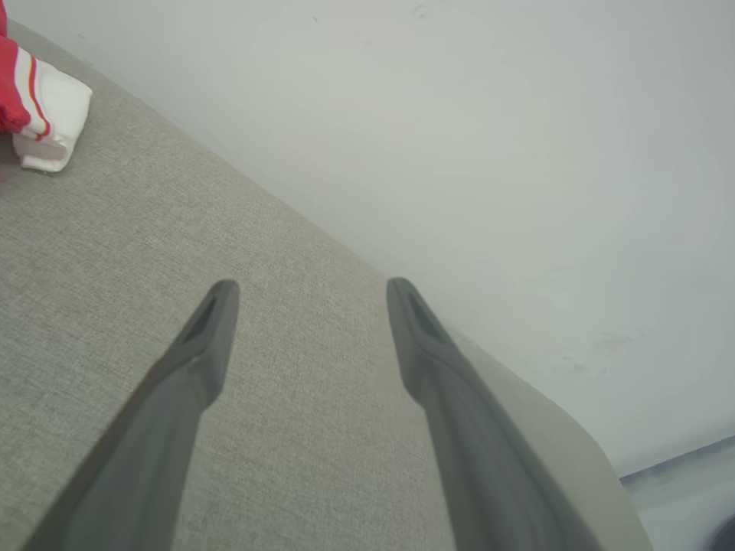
Point x=27, y=511 lies at roughly 13 cm from the camera.
The camera sees point x=155, y=250 at a depth of 25 cm.
Of the floor near x=719, y=475 and point x=526, y=69, the camera is farther from the floor near x=719, y=475.
Point x=531, y=319 has a depth from the camera of 80 cm.
A straight line from the floor near x=719, y=475 to point x=77, y=262 would be 143 cm long.
Of point x=77, y=262 and point x=272, y=266, the one farther from the camera is point x=272, y=266.
